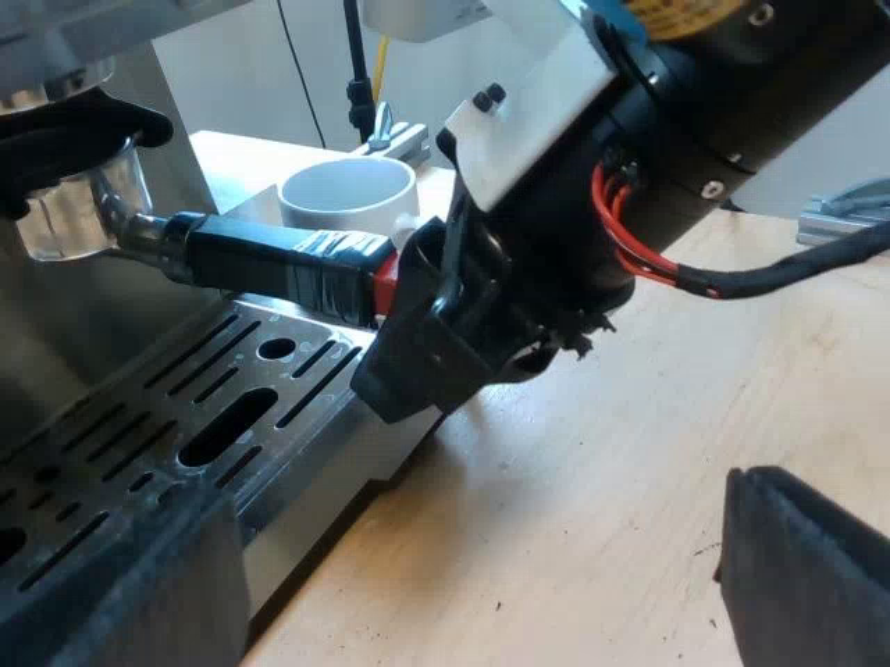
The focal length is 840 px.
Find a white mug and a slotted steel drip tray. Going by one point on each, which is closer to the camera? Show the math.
White mug: pixel (348, 195), depth ≈ 52.7 cm
Slotted steel drip tray: pixel (167, 417), depth ≈ 38.2 cm
Depths: 38.2 < 52.7
Closer to the camera: slotted steel drip tray
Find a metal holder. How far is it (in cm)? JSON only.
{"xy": [77, 209], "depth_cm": 29.1}
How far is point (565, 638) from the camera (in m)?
0.335
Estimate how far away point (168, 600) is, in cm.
9.5
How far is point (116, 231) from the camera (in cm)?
30.5
